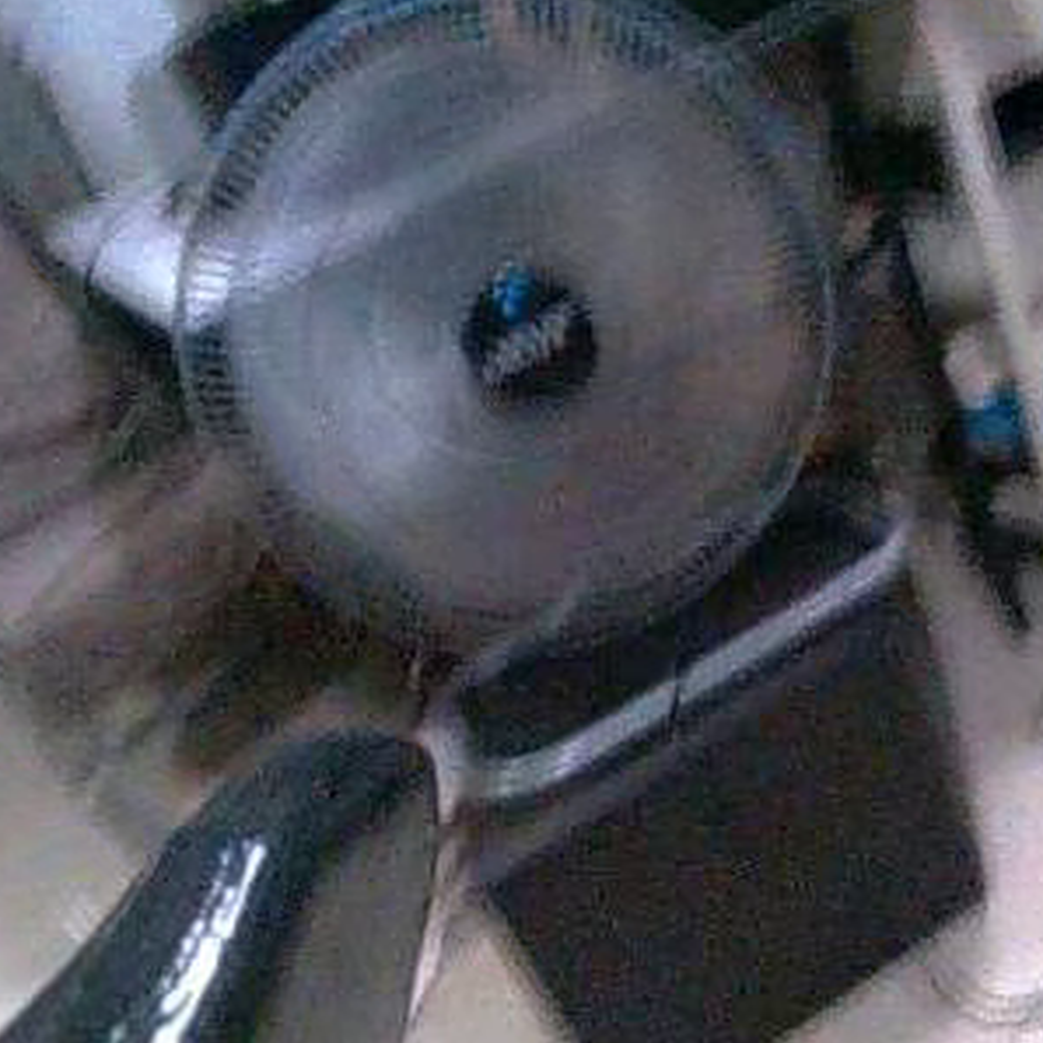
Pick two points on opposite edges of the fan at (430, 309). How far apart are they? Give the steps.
Real size ~ 43.6 cm
Endpoints: (180, 309), (831, 309)
Size in pixels = 831 - 180 = 651 px
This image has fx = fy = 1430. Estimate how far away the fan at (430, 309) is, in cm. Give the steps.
Distance from the camera = focal length * real size / size in pixels = 1430 * 43.6 / 651 = 95.8 cm
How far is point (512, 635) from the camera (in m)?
1.050
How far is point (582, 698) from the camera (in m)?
1.047
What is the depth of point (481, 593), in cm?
101.0
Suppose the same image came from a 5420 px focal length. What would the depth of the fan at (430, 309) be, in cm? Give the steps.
Distance from the camera = focal length * real size / size in pixels = 5420 * 43.6 / 651 = 363.0 cm
